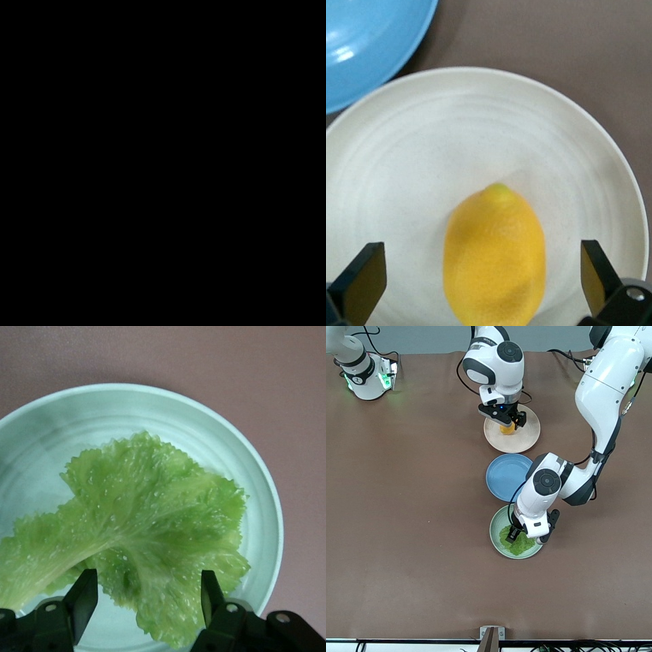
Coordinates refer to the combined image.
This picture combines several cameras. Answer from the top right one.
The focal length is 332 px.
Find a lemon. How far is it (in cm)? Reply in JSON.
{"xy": [494, 258], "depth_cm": 18.8}
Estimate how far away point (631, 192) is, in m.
0.20
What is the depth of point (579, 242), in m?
0.22
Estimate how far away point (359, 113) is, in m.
0.19
